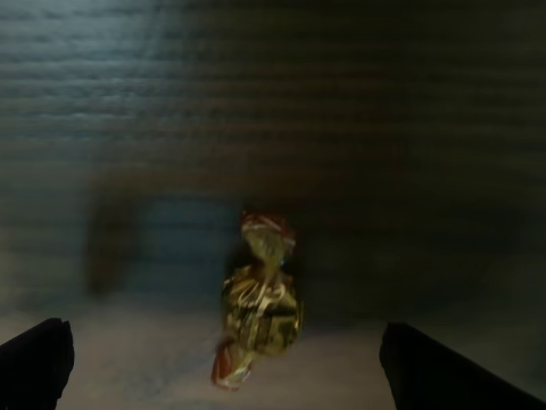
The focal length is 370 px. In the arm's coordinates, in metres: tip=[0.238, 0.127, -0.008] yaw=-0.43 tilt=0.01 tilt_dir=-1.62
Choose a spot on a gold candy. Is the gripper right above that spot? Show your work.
Gold candy: pixel (261, 302)
Spot straight below the gripper: (232, 323)
Gap right in the picture ≈ 0.007 m
Gap up in the picture ≈ 0.011 m
Picture right, in the arm's axes = (cos(yaw), sin(yaw)) = (cos(-0.43), sin(-0.43)) = (0.909, -0.417)
Picture up, in the arm's axes = (-sin(yaw), cos(yaw)) = (0.417, 0.909)
Move = gap right · picture right + gap up · picture up = 0.007 · (0.909, -0.417) + 0.011 · (0.417, 0.909) = (0.011, 0.007) m
Goal = tip + move = (0.238, 0.127) + (0.011, 0.007) = (0.249, 0.134) m
Length of the move = √(0.011² + 0.007²) = 0.013 m
Lined up (within 0.02 m)? 0.013 < 0.02, so yes
